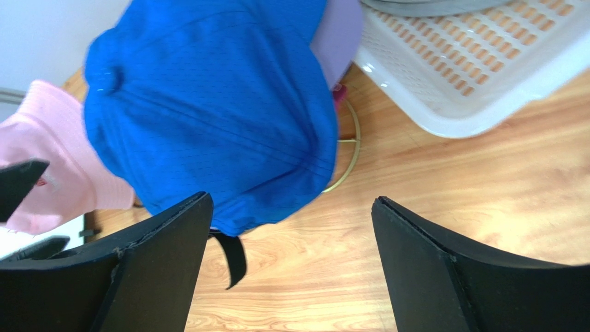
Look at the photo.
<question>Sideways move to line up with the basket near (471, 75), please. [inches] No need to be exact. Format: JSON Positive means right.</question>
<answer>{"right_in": 7}</answer>
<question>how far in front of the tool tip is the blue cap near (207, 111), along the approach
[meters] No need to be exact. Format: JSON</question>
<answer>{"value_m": 0.07}</answer>
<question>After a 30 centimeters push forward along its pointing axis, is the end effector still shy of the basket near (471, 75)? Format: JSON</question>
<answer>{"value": false}</answer>
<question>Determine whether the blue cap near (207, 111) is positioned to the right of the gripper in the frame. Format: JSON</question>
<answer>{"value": false}</answer>
